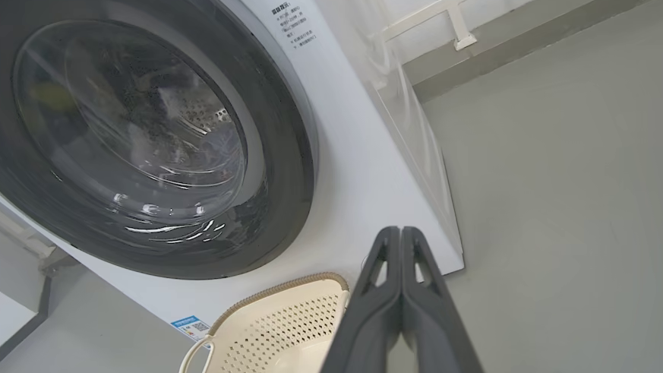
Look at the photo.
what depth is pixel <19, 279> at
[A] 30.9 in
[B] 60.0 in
B
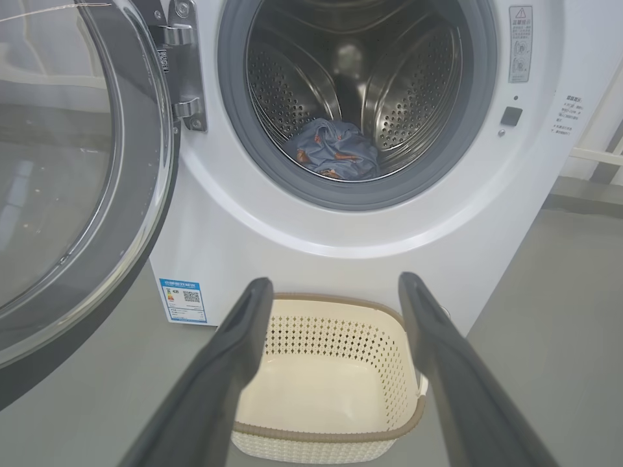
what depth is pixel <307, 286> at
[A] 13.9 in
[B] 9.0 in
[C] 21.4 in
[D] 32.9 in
C
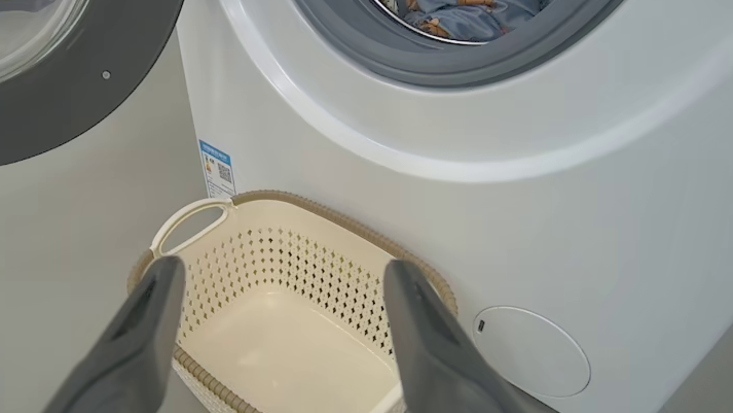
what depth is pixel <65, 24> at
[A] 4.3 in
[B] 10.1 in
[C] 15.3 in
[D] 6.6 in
C
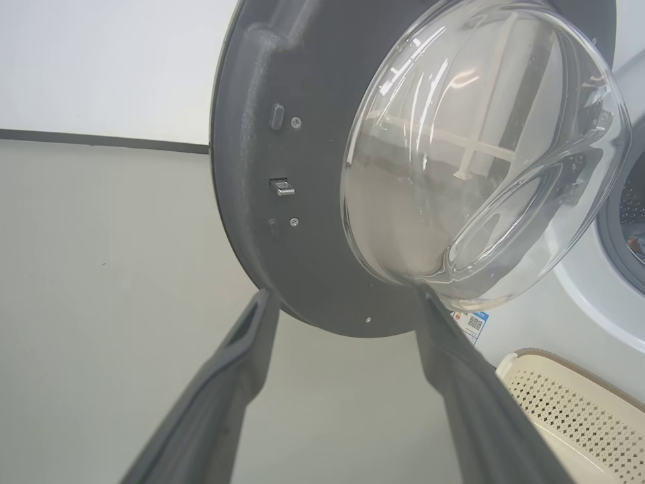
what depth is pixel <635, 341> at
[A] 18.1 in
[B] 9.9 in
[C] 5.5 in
A
